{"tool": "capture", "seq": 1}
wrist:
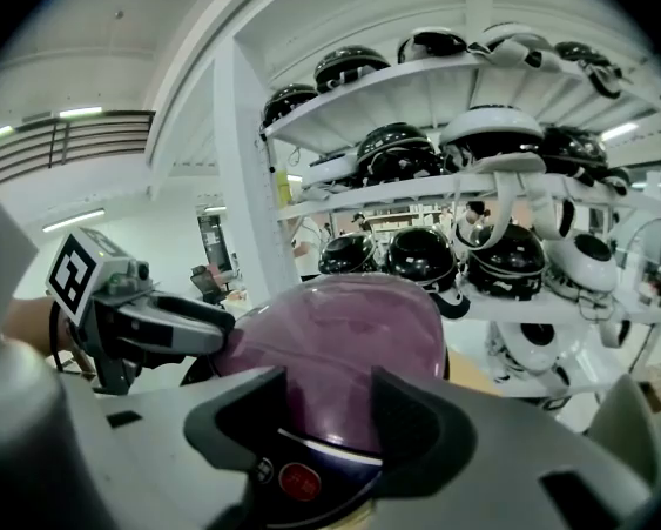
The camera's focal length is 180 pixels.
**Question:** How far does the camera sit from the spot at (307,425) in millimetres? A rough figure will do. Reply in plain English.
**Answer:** 81mm from the camera.

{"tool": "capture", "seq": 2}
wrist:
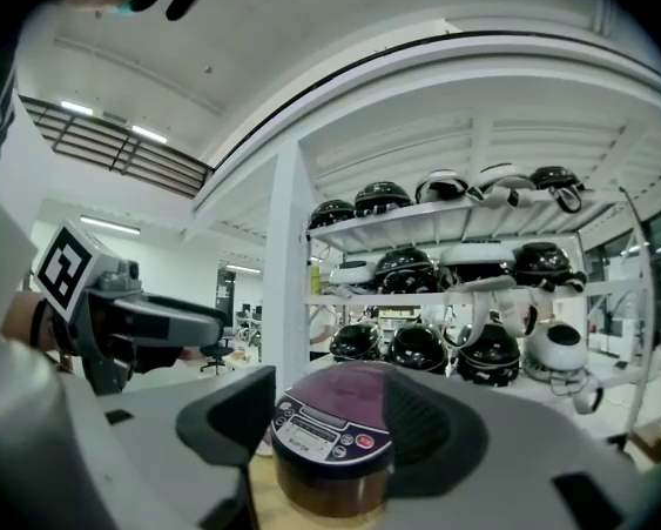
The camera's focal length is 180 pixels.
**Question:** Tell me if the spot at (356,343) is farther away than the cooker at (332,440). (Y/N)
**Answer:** Y

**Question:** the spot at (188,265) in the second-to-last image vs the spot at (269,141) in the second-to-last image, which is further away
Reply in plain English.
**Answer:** The spot at (188,265) in the second-to-last image, it's more distant.

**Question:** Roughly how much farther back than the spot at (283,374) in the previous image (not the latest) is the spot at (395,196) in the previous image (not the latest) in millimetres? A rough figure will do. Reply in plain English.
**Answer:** 464mm more distance.

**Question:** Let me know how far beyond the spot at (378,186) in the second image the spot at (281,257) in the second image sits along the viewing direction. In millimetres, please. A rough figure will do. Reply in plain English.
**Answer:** The gap is 192mm.

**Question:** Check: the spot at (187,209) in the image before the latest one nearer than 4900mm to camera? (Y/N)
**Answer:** Y

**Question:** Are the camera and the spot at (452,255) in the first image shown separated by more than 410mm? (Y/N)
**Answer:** Y

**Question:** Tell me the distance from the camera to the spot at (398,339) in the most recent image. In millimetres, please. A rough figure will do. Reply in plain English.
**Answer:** About 873mm from the camera.

